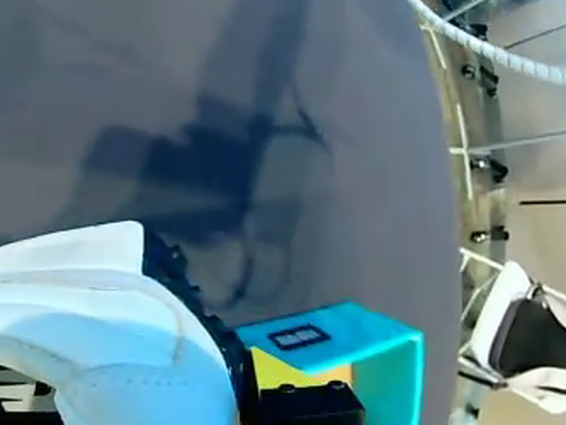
The box located at (x=356, y=340) — depth? In inches, please.
Answer: 13.2 in
How far off is the surface at (x=138, y=94) from whoever took this picture? In inches, please.
Answer: 14.6 in
Is the surface at (x=531, y=257) more in the foreground than the surface at (x=305, y=72)?
Answer: no
Range to the surface at (x=277, y=140)? In inches, please.
Answer: 17.0 in
what depth is the surface at (x=439, y=250) at
In inches, please.
Answer: 21.0 in
The surface at (x=340, y=99) — depth? In inches, please.
Answer: 18.4 in
Based on this photo, what's the distance between the surface at (x=305, y=72) and the box located at (x=356, y=340)? In inches, please.
Answer: 13.1 in
Checking: how far is the surface at (x=340, y=99) from the surface at (x=439, y=250)? In inches, please.
Answer: 10.9 in
